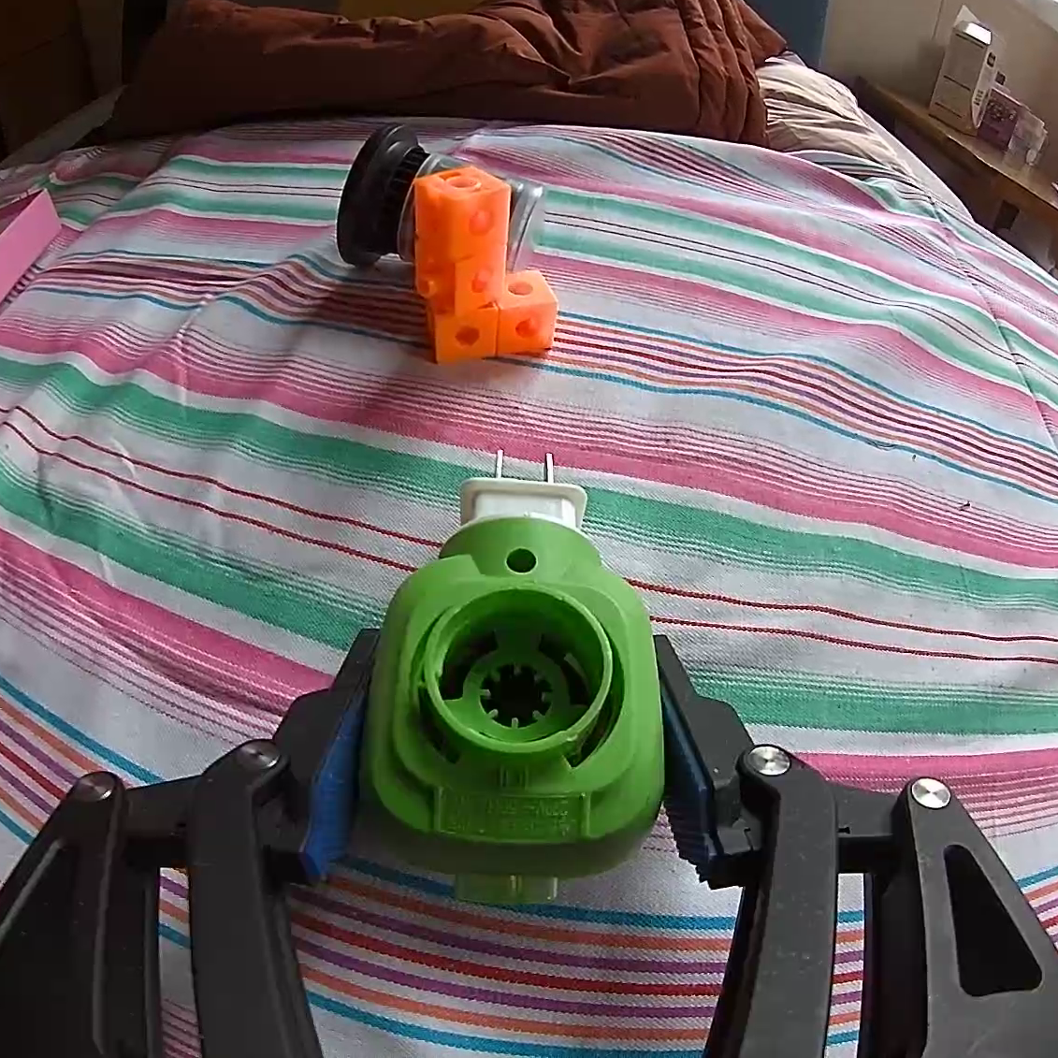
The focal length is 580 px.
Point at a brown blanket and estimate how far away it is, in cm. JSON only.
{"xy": [643, 34], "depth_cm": 31.1}
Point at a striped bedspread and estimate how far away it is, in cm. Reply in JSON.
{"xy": [845, 435], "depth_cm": 17.3}
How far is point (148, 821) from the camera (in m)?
0.061
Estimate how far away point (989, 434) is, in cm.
18.1
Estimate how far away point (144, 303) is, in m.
0.191
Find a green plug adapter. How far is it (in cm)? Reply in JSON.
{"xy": [513, 760], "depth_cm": 7.4}
